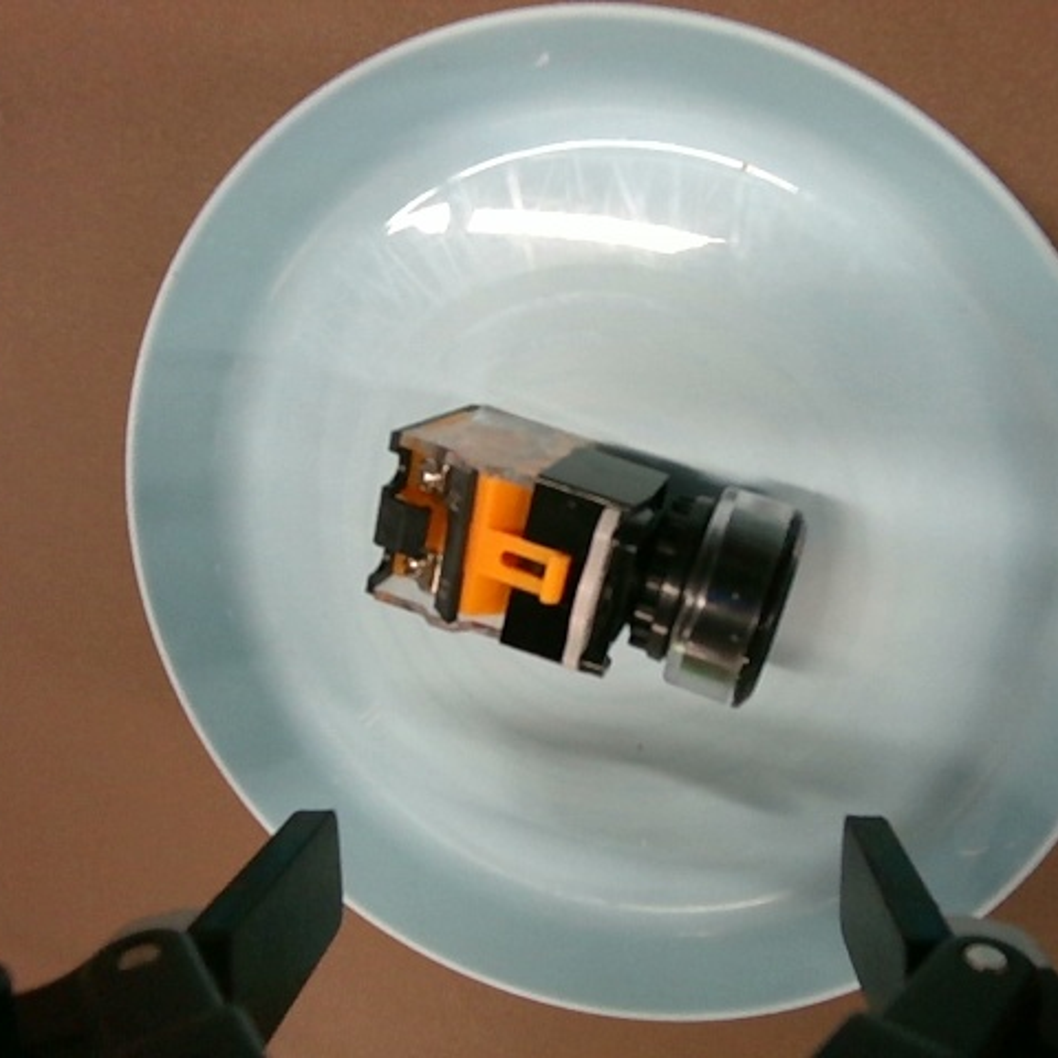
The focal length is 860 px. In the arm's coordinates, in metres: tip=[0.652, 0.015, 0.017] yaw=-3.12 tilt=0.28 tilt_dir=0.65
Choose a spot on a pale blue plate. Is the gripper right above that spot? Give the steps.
Pale blue plate: at (243, 287)
Going straight down, the gripper lands at: (616, 805)
Error right in the picture ≈ -0.065 m
Error up in the picture ≈ 0.108 m
Picture right, in the arm's axes = (cos(yaw), sin(yaw)) = (cos(-3.12), sin(-3.12)) = (-1.000, -0.022)
Picture up, in the arm's axes = (-sin(yaw), cos(yaw)) = (0.022, -1.000)
Move = error right × picture right + error up × picture up = -0.065 × (-1.000, -0.022) + 0.108 × (0.022, -1.000) = (0.067, -0.107) m
New position = tip + move = (0.652, 0.015) + (0.067, -0.107) = (0.719, -0.092) m
Length of the move = √(0.067² + (-0.107)²) = 0.126 m
Lined up (within 0.02 m)? 0.126 ≥ 0.02, so no
